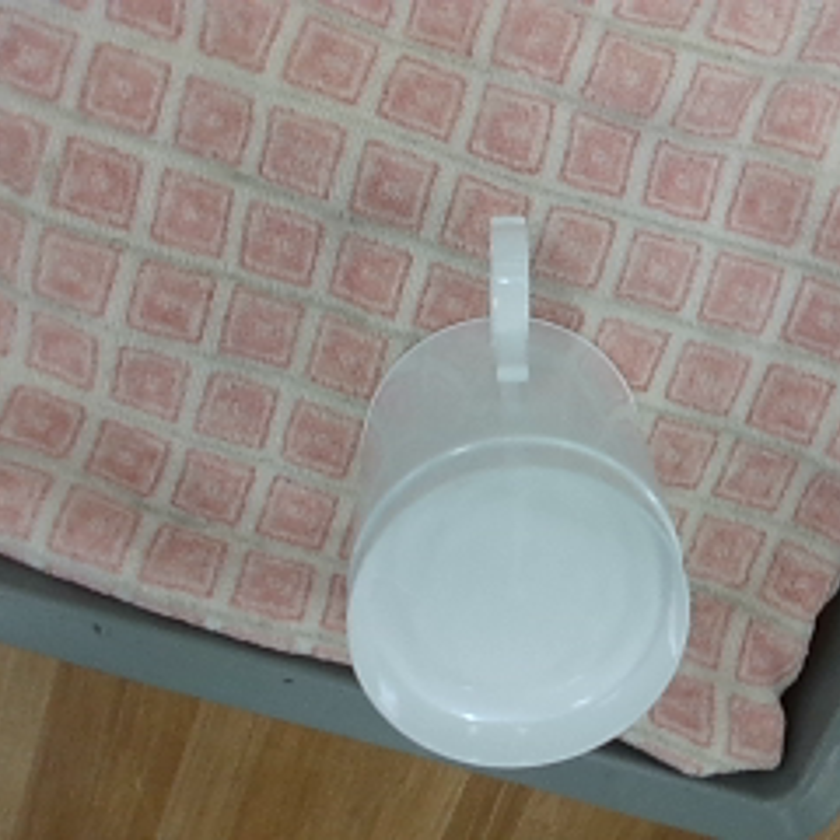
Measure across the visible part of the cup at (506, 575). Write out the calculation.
True size ≈ 10.1 cm
Edges: (431, 339), (564, 756)
Apparent size = √((564 − 431)² + (756 − 339)²) = 438 px
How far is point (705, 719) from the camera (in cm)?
28.5
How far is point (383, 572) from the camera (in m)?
0.20
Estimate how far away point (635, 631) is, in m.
0.21
